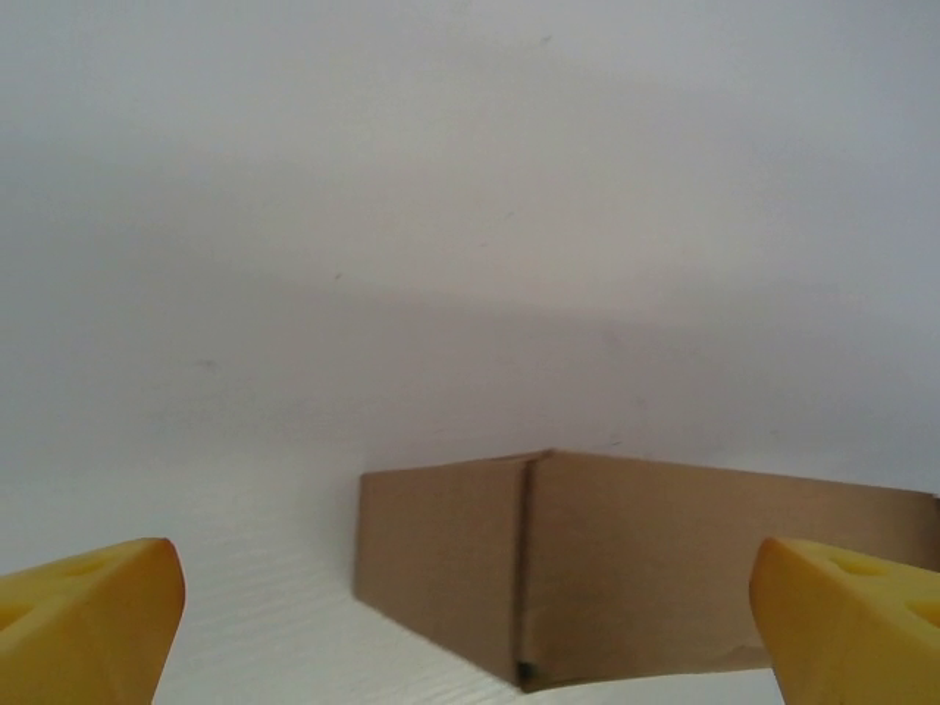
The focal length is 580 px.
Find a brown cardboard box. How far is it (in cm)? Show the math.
Location: (560, 569)
Edges: (637, 459), (660, 673)
Span in pixels = sqrt((660 - 637)^2 + (673 - 459)^2) = 215 px
Real span: about 4.1 cm
Depth = focal length * real span / span in pixels = 580 * 4.1 / 215 = 11.1 cm
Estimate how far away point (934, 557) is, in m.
0.156
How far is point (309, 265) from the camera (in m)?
0.198
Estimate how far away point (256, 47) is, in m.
0.204
